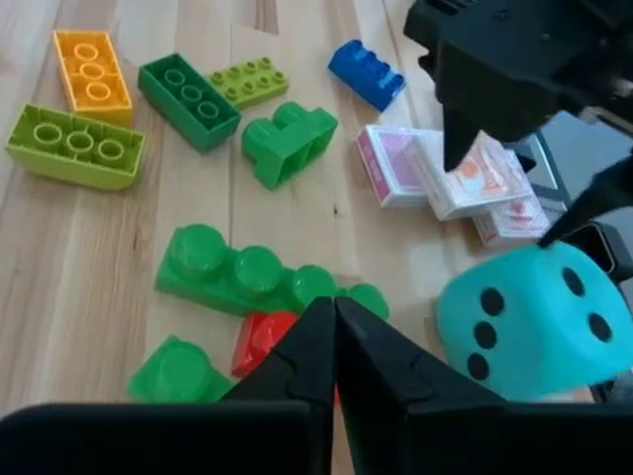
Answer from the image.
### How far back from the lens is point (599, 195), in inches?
7.9 in

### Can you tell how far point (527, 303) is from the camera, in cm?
23.3 cm

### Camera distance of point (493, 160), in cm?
35.6 cm

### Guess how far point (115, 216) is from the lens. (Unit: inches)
9.4 in

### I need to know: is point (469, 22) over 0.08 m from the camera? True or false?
true

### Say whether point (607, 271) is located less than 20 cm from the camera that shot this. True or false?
false

